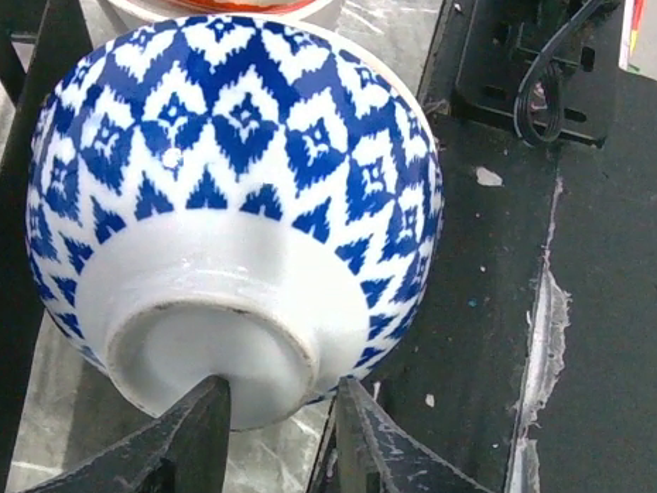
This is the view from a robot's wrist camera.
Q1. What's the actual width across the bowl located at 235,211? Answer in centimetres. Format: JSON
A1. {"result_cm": 9.8}

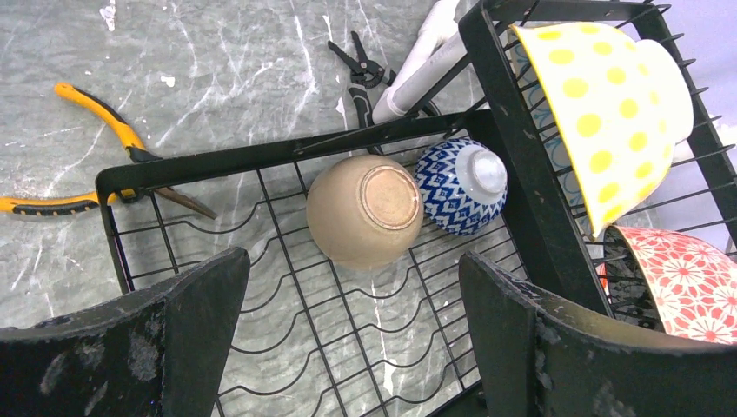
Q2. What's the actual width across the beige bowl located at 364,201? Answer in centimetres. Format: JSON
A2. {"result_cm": 10.5}

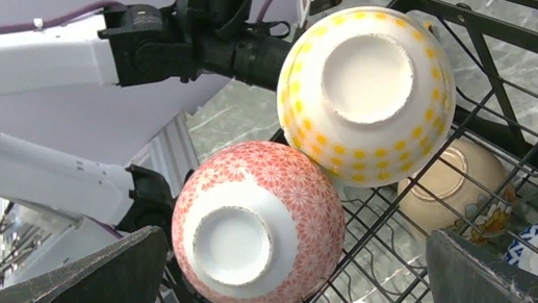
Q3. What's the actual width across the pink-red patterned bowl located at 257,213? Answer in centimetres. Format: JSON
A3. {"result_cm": 10.6}

